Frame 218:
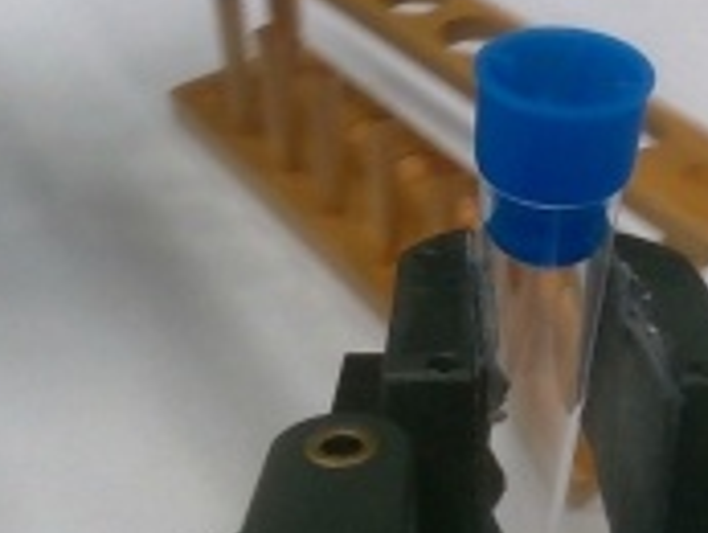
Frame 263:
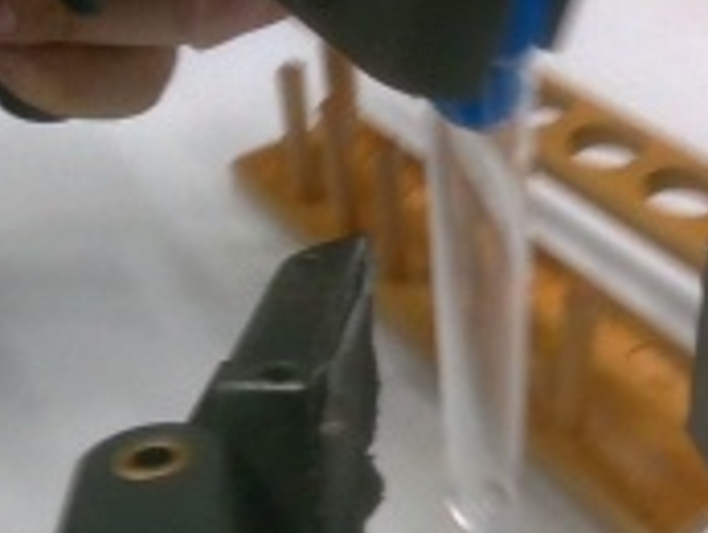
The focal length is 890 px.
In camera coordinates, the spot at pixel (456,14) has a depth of 9.4 cm.
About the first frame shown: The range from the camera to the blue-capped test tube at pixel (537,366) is 7.7 cm.
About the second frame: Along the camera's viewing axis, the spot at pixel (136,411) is 30.8 cm out.
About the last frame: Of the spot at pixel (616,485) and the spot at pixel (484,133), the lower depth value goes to the spot at pixel (484,133).
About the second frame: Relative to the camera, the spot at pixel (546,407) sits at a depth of 27.3 cm.
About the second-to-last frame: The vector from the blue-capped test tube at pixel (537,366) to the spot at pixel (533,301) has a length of 0.6 cm.
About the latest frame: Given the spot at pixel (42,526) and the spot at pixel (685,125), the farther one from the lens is the spot at pixel (685,125).
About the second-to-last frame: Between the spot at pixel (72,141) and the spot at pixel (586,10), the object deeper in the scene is the spot at pixel (586,10).
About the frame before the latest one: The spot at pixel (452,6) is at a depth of 28.1 cm.
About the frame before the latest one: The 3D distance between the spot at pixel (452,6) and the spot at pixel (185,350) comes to 14.0 cm.
